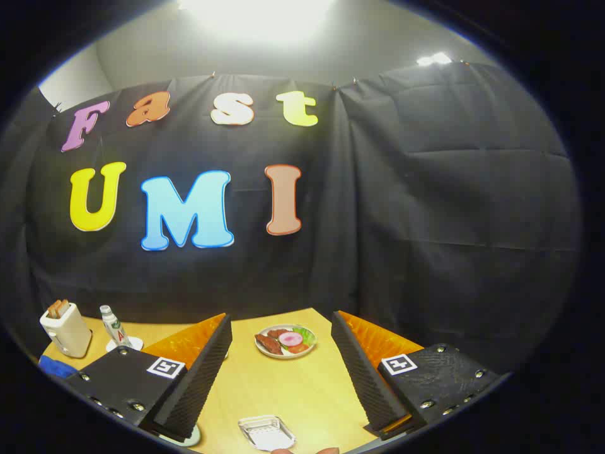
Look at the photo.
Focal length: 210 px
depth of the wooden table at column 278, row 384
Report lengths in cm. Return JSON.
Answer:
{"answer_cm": 39.4}
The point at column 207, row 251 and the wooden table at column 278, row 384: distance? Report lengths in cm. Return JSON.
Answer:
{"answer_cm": 57.5}
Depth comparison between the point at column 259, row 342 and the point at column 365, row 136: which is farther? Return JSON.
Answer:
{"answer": "point at column 365, row 136"}
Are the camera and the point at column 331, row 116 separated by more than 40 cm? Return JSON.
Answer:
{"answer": true}
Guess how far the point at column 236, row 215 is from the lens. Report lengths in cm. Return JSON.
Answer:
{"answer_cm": 76.1}
